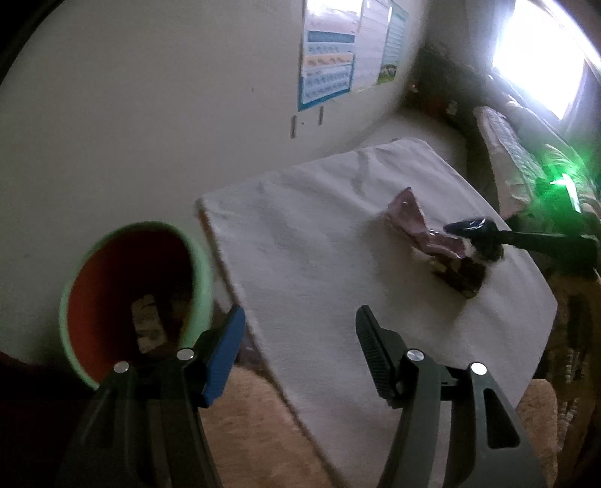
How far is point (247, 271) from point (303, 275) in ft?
0.213

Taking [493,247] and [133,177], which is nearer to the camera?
[493,247]

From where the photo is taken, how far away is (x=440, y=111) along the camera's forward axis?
1718 millimetres

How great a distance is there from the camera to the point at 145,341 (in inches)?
11.14

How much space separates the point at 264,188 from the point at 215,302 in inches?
7.37

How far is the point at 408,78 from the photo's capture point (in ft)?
4.737

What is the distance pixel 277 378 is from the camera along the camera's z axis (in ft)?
0.662

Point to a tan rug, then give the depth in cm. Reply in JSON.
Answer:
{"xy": [255, 432], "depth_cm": 14.6}

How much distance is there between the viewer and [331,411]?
0.186m

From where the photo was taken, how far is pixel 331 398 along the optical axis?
193mm

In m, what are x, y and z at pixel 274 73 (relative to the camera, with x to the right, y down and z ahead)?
(-0.068, -0.464, 0.457)

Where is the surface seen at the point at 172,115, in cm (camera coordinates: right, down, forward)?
(-23.8, -25.8, 32.4)

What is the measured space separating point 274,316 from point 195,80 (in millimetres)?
436

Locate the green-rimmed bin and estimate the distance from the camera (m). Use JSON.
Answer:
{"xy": [199, 270], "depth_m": 0.223}

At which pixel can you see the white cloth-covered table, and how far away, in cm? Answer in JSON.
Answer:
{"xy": [301, 233], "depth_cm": 30.2}

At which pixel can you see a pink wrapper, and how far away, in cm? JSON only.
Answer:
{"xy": [408, 214], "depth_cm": 29.1}

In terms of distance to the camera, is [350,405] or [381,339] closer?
[381,339]

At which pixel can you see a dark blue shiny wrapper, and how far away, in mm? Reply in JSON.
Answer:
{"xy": [470, 225], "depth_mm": 266}

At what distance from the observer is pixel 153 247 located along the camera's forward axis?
286 millimetres

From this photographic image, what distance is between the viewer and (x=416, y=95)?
173.0cm

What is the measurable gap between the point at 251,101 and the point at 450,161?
4.791 feet

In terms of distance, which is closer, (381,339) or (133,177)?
(381,339)

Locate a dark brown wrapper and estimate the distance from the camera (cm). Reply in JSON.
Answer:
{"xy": [460, 278], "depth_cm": 25.5}
